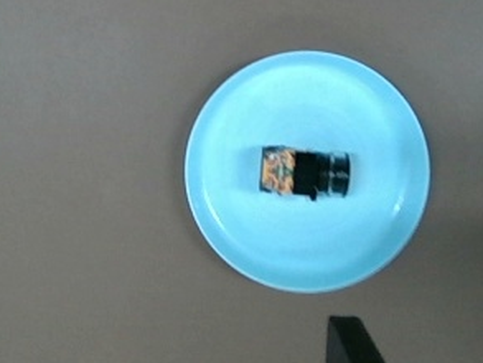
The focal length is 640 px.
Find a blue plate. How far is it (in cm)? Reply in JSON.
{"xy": [302, 101], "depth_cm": 50.3}
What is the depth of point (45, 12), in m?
0.521
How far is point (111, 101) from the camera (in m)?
0.520
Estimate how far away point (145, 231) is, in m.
0.521
